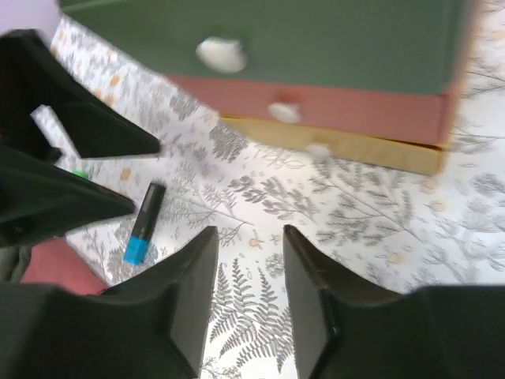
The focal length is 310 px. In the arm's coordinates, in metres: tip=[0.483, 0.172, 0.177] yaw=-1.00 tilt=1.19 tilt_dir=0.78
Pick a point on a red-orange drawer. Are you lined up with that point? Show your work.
Red-orange drawer: pixel (405, 118)
Where the gripper would land if lowered straight down: (334, 253)
Offset right in the picture ~ 0.074 m
Offset up in the picture ~ 0.060 m
Picture right, in the arm's axes = (cos(yaw), sin(yaw)) = (cos(-1.00), sin(-1.00)) = (0.540, -0.841)
Picture up, in the arm's axes = (-sin(yaw), cos(yaw)) = (0.841, 0.540)
Move = offset right * picture right + offset up * picture up = 0.074 * (0.540, -0.841) + 0.060 * (0.841, 0.540) = (0.090, -0.030) m
New position = tip + move = (0.483, 0.172) + (0.090, -0.030) = (0.573, 0.142) m
Length of the move = sqrt(0.090**2 + (-0.030)**2) = 0.095 m
Lined up (within 0.02 m)? 0.095 >= 0.02, so no
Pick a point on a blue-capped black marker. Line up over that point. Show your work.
Blue-capped black marker: pixel (144, 225)
Where the gripper would land if lowered straight down: (334, 253)
Offset right in the picture ~ -0.231 m
Offset up in the picture ~ 0.042 m
Picture right, in the arm's axes = (cos(yaw), sin(yaw)) = (cos(-1.00), sin(-1.00)) = (0.540, -0.841)
Picture up, in the arm's axes = (-sin(yaw), cos(yaw)) = (0.841, 0.540)
Move = offset right * picture right + offset up * picture up = -0.231 * (0.540, -0.841) + 0.042 * (0.841, 0.540) = (-0.089, 0.217) m
New position = tip + move = (0.483, 0.172) + (-0.089, 0.217) = (0.394, 0.389) m
Length of the move = sqrt((-0.089)**2 + 0.217**2) = 0.235 m
Lined up to begin with (within 0.02 m)? 0.235 >= 0.02, so no
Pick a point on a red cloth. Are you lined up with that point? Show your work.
Red cloth: pixel (55, 264)
Where the gripper would land if lowered straight down: (334, 253)
Offset right in the picture ~ -0.398 m
Offset up in the picture ~ -0.004 m
Picture right, in the arm's axes = (cos(yaw), sin(yaw)) = (cos(-1.00), sin(-1.00)) = (0.540, -0.841)
Picture up, in the arm's axes = (-sin(yaw), cos(yaw)) = (0.841, 0.540)
Move = offset right * picture right + offset up * picture up = -0.398 * (0.540, -0.841) + (-0.004) * (0.841, 0.540) = (-0.218, 0.333) m
New position = tip + move = (0.483, 0.172) + (-0.218, 0.333) = (0.265, 0.505) m
Length of the move = sqrt((-0.218)**2 + 0.333**2) = 0.398 m
Lined up (within 0.02 m)? 0.398 >= 0.02, so no
